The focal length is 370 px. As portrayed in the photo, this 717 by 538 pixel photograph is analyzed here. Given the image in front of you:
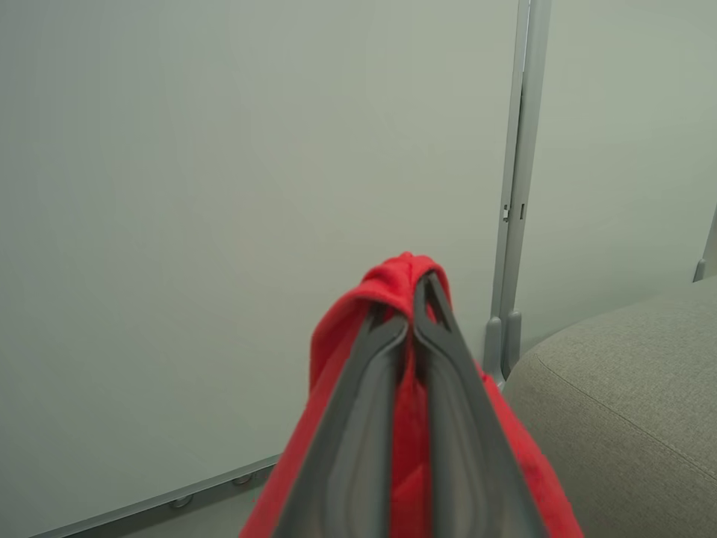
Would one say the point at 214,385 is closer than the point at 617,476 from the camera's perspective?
No

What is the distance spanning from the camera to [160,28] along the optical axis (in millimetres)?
424

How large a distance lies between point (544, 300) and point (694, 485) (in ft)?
1.94

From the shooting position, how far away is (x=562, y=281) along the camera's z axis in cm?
88.0

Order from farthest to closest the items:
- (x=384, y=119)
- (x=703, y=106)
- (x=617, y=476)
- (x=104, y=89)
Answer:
(x=703, y=106), (x=384, y=119), (x=104, y=89), (x=617, y=476)

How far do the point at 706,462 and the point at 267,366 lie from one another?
0.58 m

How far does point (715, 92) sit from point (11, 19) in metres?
1.53

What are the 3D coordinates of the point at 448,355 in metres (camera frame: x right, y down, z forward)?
(0.018, 0.017, 0.073)

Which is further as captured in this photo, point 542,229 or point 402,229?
point 542,229

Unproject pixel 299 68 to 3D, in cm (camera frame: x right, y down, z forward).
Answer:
(-8.0, -27.5, 49.6)

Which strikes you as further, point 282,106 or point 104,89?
point 282,106

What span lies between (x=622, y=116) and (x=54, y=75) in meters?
1.05

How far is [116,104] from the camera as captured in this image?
0.44m

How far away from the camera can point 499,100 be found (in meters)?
0.65

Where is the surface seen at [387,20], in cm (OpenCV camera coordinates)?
(4.2, -36.9, 52.0)

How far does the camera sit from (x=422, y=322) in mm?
79

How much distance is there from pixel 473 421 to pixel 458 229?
67.3 centimetres

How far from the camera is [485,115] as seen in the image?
2.117 feet

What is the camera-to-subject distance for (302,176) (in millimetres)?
552

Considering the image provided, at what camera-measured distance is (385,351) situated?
0.07m

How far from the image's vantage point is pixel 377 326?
8.3 cm

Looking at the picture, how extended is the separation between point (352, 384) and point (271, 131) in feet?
1.66

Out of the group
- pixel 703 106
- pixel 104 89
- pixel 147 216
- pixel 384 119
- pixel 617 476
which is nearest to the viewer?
pixel 617 476
